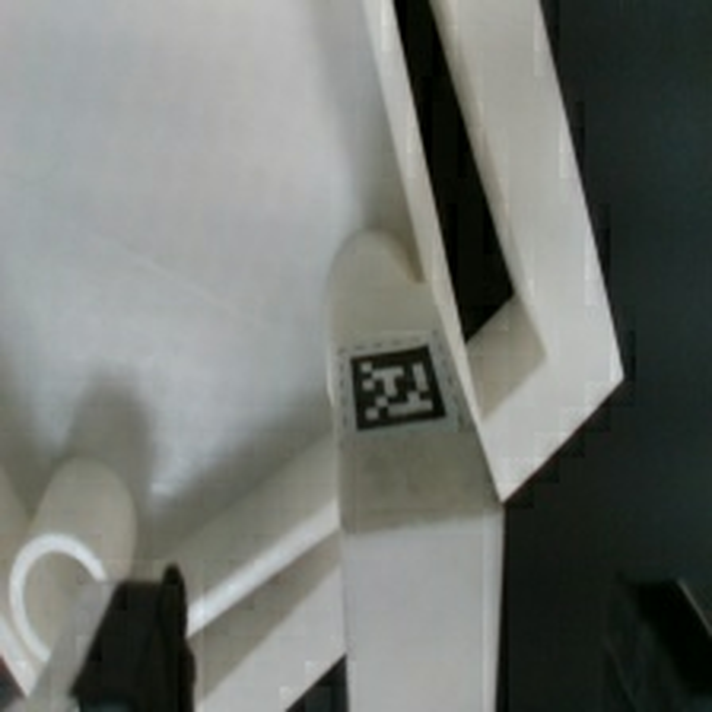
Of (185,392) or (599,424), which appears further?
(599,424)

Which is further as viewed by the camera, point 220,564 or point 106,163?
point 220,564

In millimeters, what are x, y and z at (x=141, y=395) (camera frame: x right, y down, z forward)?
(-77, 9, 178)

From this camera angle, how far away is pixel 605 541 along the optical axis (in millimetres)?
218

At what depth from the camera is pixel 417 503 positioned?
0.308 ft

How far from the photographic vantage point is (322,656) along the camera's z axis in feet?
0.617

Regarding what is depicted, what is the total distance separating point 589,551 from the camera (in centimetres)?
21.8

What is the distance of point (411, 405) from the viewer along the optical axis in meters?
0.113

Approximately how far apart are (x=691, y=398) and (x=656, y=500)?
0.093ft

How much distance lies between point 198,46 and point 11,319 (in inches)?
3.25

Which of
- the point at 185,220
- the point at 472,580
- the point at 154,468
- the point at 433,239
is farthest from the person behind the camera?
the point at 154,468

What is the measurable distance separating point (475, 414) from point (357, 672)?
0.081 meters

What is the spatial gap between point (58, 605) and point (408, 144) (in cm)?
15.1

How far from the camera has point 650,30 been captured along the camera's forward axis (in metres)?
0.165

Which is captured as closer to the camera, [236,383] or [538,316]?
[538,316]

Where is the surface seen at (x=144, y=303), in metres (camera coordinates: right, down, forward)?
(-0.073, -0.009, 0.169)

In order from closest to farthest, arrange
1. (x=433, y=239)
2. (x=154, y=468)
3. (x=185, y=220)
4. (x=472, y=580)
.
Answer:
(x=472, y=580), (x=433, y=239), (x=185, y=220), (x=154, y=468)

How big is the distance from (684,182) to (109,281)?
200mm

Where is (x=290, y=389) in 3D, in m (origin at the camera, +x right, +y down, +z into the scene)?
(-0.026, 0.008, 0.183)

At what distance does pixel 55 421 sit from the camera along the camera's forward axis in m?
0.177

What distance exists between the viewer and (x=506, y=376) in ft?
0.554

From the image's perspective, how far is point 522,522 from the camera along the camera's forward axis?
211 mm

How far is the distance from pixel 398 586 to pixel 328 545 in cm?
9.0
